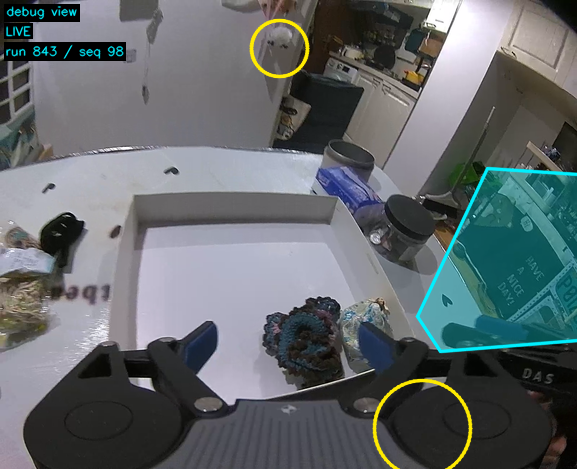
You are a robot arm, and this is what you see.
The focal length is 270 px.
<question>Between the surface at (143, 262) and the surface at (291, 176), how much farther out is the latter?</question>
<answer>214 mm</answer>
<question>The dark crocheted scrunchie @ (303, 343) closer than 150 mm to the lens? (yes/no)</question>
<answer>No</answer>
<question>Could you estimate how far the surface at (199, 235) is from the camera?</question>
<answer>367 mm</answer>
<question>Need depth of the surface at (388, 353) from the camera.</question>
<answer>103 mm</answer>
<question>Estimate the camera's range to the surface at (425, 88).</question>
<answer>1403 mm</answer>
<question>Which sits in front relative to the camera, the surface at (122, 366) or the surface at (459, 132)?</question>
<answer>The surface at (122, 366)</answer>
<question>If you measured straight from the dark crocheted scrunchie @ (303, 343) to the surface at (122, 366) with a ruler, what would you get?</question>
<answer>201 mm</answer>
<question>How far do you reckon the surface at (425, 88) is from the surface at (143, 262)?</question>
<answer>1998 mm</answer>
